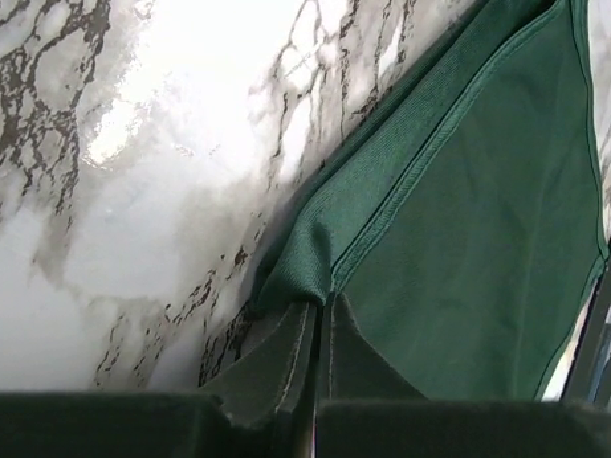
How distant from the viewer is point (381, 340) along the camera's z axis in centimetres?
18.0

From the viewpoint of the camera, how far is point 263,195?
13.7 centimetres

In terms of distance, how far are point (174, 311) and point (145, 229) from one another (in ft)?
0.070

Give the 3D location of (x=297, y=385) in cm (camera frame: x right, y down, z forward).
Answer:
(-0.1, 2.5, 8.2)

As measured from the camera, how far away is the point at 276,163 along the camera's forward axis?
13.8 centimetres

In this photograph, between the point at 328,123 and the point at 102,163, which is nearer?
the point at 102,163

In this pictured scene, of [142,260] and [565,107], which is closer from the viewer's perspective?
[142,260]

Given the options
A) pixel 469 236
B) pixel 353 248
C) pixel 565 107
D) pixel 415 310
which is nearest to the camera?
pixel 353 248

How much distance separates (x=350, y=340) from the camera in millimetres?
104

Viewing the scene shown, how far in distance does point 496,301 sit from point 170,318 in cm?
16.9

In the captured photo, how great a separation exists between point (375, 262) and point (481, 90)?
0.086 m

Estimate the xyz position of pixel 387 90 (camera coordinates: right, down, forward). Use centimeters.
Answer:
(2.7, -4.4, 16.6)

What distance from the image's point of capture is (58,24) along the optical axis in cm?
9.8

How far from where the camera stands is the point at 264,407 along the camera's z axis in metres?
0.070

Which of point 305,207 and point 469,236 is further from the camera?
point 469,236

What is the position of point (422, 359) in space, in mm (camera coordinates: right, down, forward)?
(46, 52, 201)

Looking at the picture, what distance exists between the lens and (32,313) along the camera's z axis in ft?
0.335

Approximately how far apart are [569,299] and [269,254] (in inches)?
10.15

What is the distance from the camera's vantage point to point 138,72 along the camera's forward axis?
10.9 centimetres

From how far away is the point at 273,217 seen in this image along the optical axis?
14.1 cm

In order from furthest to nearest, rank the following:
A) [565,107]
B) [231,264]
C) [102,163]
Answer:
[565,107], [231,264], [102,163]

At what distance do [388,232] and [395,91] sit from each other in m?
0.046

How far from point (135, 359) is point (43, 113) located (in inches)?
2.17
